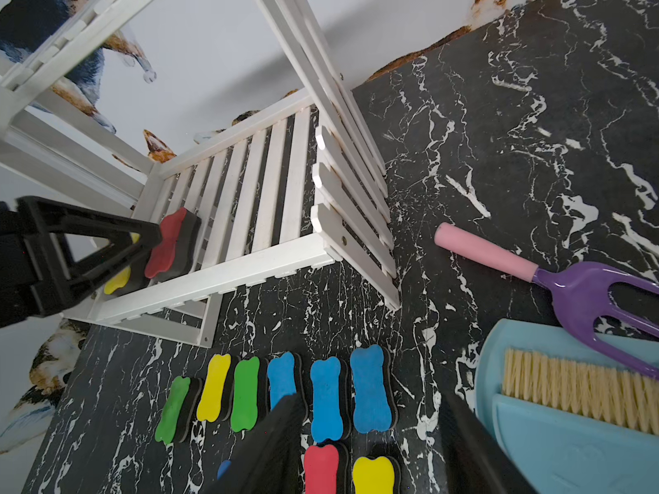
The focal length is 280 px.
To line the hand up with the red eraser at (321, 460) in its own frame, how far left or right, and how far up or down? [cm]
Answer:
5.2 centimetres left, 19.4 centimetres down.
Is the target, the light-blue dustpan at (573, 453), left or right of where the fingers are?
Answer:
Right.
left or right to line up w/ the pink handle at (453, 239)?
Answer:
Right.
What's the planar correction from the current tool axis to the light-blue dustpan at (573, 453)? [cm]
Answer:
14.1 centimetres right, 12.3 centimetres down.
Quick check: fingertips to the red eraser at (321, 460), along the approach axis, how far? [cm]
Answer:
8.9 centimetres.
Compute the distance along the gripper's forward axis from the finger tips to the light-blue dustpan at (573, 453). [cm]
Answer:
5.6 centimetres.
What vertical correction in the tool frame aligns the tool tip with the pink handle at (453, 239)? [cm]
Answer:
3.3 centimetres down.
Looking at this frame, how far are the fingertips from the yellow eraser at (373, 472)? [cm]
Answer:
20.1 centimetres.
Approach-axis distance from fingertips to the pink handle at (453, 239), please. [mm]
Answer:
206 millimetres.
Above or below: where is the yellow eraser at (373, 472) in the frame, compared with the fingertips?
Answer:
Below.
